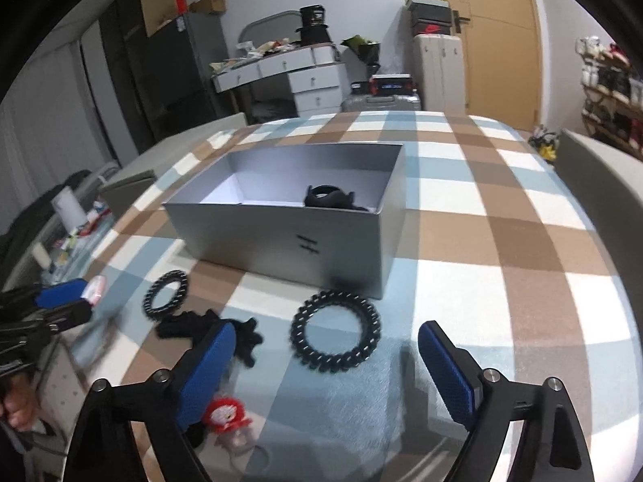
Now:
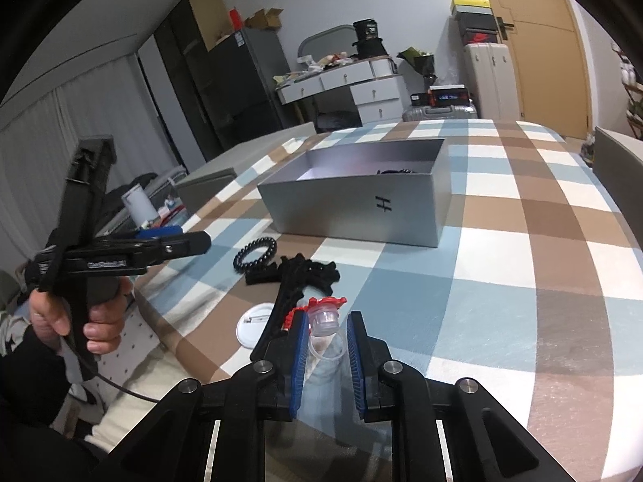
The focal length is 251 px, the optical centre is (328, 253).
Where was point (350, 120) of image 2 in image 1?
[287, 108]
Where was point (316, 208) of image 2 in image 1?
[229, 240]
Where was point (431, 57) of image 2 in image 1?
[377, 46]
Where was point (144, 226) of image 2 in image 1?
[73, 234]
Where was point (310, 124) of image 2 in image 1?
[241, 115]
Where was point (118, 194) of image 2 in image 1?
[49, 199]
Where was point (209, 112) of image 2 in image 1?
[143, 102]
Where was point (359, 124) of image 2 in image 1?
[294, 113]
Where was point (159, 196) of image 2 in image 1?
[90, 197]
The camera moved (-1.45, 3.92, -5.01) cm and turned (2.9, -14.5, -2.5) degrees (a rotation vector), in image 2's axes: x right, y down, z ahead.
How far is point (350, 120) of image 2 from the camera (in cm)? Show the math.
Same point in image 1: (287, 108)
Lens distortion: too large to triangulate
Depth ≈ 185.8 cm
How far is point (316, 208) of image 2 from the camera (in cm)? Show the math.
Same point in image 1: (229, 240)
Lens distortion: small
With the camera's turn undone = (229, 240) rotated by (-2.9, 14.5, 2.5) degrees = (297, 250)
Disparity in y = 250 − 208 = 42 px
Pixels from centre = 250 − 253 = -3 px
Depth = (focal length × move down − pixels from centre × move ahead) / disparity = (251 × 3.92 − (-3) × (-5.01)) / 42 = (983.92 − 15.03) / 42 = 968.89 / 42 = 23.1 cm
